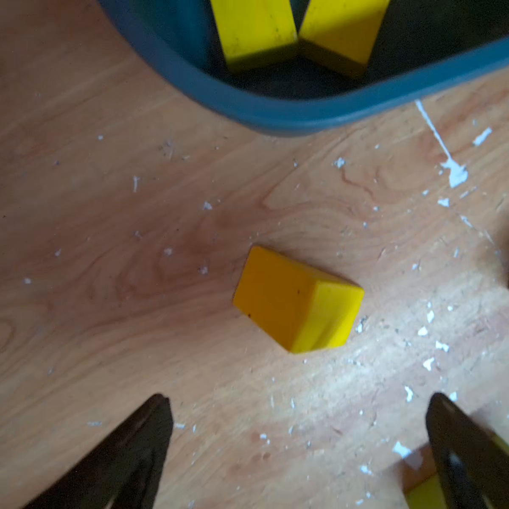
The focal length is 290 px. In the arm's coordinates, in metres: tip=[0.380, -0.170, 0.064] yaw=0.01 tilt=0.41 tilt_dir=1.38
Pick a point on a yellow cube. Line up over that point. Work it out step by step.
Yellow cube: at (301, 303)
Where the gripper would land: (288, 348)
Offset right in the picture ≈ 0.003 m
Offset up in the picture ≈ 0.029 m
Picture right, in the arm's axes = (cos(yaw), sin(yaw)) = (cos(0.01), sin(0.01)) = (1.000, 0.010)
Picture up, in the arm's axes = (-sin(yaw), cos(yaw)) = (-0.010, 1.000)
Move = offset right × picture right + offset up × picture up = 0.003 × (1.000, 0.010) + 0.029 × (-0.010, 1.000) = (0.003, 0.029) m
Target = tip + move = (0.380, -0.170) + (0.003, 0.029) = (0.383, -0.141) m
Distance to move = √(0.003² + 0.029²) = 0.029 m
Lined up already (within 0.02 m)? 0.029 ≥ 0.02, so no
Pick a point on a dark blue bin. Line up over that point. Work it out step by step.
Dark blue bin: at (443, 41)
Where the gripper would land: (288, 348)
Offset right in the picture ≈ 0.070 m
Offset up in the picture ≈ 0.134 m
Picture right, in the arm's axes = (cos(yaw), sin(yaw)) = (cos(0.01), sin(0.01)) = (1.000, 0.010)
Picture up, in the arm's axes = (-sin(yaw), cos(yaw)) = (-0.010, 1.000)
Move = offset right × picture right + offset up × picture up = 0.070 × (1.000, 0.010) + 0.134 × (-0.010, 1.000) = (0.069, 0.135) m
Target = tip + move = (0.380, -0.170) + (0.069, 0.135) = (0.449, -0.035) m
Distance to move = √(0.069² + 0.135²) = 0.152 m
Lined up already (within 0.02 m)? 0.152 ≥ 0.02, so no
